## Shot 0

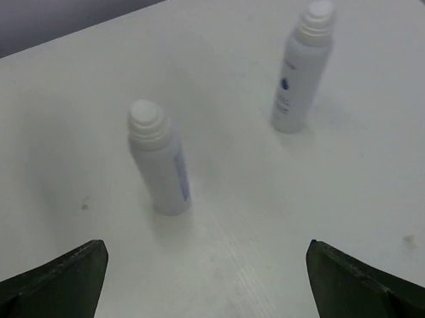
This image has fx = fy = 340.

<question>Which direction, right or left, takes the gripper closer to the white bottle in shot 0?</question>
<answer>right</answer>
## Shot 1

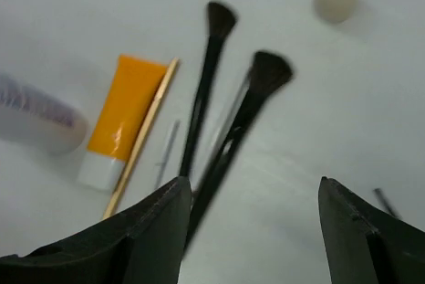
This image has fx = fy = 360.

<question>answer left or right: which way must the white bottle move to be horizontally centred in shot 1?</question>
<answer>right</answer>
